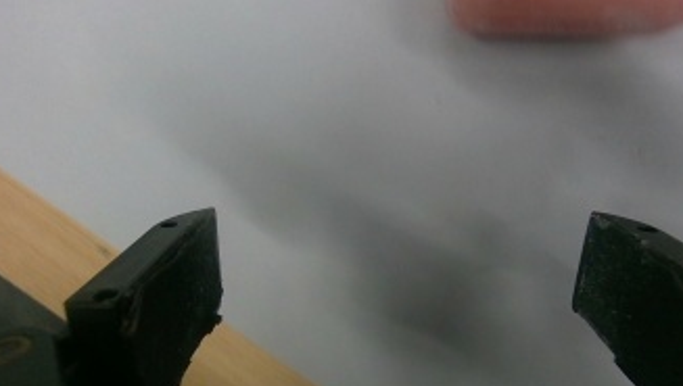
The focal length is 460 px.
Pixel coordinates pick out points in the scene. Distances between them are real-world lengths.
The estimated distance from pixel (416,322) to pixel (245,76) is 3.5 inches.
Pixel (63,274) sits 5.9 inches from the camera.
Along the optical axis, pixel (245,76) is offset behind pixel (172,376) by 2.5 inches.
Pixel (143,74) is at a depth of 5.4 inches.
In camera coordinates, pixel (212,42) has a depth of 5.3 inches.
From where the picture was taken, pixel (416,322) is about 5.3 inches away.
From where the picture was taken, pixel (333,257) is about 5.4 inches away.
